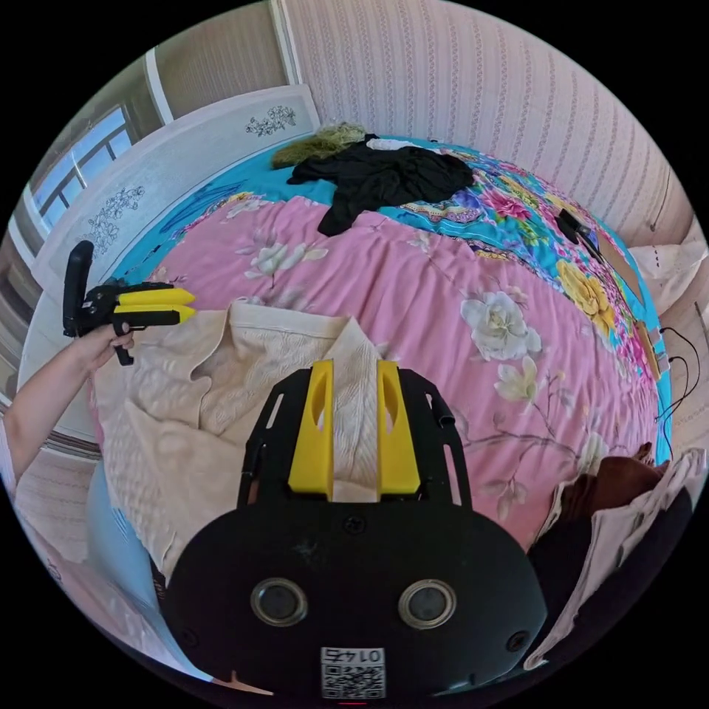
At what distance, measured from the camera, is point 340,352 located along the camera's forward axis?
0.244m

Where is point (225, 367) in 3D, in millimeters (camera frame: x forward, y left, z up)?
(260, 184, -5)

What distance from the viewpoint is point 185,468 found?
7.86 inches

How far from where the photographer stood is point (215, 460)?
0.674ft

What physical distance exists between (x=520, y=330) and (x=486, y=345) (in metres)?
0.065

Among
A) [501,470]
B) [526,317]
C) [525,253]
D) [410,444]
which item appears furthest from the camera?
[525,253]

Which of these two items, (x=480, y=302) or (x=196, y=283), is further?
(x=196, y=283)

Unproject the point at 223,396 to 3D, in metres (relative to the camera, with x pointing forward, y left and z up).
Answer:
(0.241, 0.176, -0.042)

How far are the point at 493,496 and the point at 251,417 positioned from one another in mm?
293

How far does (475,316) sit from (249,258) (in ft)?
1.301

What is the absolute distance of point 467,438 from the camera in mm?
200

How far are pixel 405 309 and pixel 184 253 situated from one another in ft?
1.899

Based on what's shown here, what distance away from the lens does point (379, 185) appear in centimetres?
39.5

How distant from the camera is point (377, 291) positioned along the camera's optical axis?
274mm

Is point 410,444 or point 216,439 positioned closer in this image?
point 410,444

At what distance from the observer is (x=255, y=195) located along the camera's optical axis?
487mm

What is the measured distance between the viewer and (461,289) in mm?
262

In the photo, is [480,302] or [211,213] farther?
[211,213]

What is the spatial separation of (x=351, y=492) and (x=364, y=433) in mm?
67

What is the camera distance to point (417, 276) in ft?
0.911

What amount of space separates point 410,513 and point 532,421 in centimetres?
24.5

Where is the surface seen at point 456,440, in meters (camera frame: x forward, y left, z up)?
(0.073, -0.039, -0.030)

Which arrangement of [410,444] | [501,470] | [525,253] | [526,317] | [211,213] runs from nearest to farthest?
[410,444]
[501,470]
[526,317]
[525,253]
[211,213]
